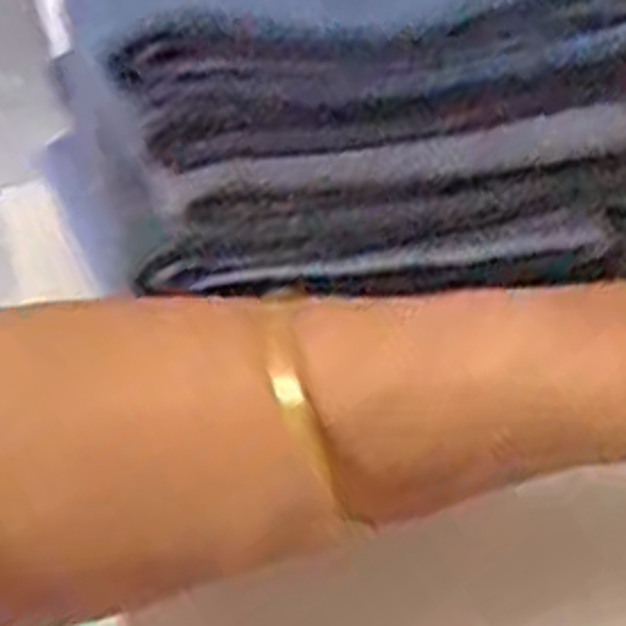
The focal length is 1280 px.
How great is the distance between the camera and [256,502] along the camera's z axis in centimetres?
29.0

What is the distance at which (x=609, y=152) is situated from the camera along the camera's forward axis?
0.412m

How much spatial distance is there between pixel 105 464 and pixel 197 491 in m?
0.021

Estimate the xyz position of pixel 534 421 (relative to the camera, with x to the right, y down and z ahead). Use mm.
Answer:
(47, 23, 273)

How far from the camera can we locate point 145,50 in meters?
0.355

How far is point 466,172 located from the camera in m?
0.405

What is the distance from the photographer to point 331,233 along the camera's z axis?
39.7 centimetres

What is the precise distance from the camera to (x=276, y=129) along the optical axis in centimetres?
37.8

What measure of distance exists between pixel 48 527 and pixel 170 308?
0.054m

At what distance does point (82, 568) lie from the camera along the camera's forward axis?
29.5 cm

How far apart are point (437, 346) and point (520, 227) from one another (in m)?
0.155

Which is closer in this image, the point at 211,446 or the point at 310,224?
the point at 211,446

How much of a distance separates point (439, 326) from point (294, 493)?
0.050 m

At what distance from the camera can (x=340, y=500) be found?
290 millimetres

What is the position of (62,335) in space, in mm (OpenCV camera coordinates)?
(-55, 5, 289)

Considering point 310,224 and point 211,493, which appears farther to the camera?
point 310,224

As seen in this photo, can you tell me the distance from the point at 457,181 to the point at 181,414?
0.155 meters

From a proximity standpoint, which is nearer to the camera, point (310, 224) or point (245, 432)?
point (245, 432)

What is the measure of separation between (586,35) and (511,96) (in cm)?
3.0

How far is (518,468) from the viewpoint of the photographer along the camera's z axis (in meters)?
0.288

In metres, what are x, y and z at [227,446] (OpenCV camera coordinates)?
(-0.019, 0.029, 0.286)
